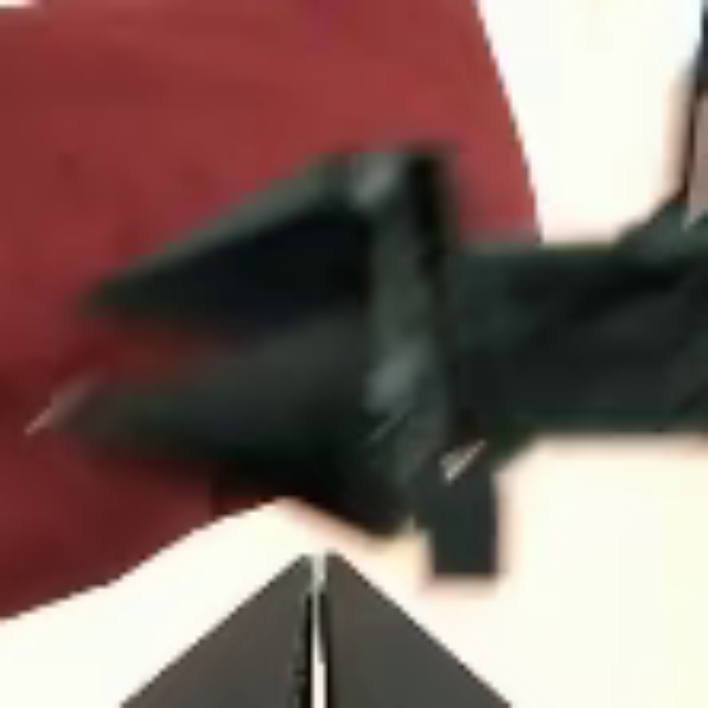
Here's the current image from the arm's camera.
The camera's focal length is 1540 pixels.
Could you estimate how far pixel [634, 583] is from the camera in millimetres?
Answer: I'd estimate 608 mm.
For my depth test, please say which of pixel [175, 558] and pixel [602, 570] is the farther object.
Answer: Farther: pixel [602, 570]
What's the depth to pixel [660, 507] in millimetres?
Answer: 616 mm, roughly.
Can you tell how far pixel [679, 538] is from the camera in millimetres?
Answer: Estimated at 621 mm.
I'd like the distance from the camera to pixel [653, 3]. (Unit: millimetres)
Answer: I'd estimate 630 mm.
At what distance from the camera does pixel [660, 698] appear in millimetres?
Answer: Looks like 615 mm.
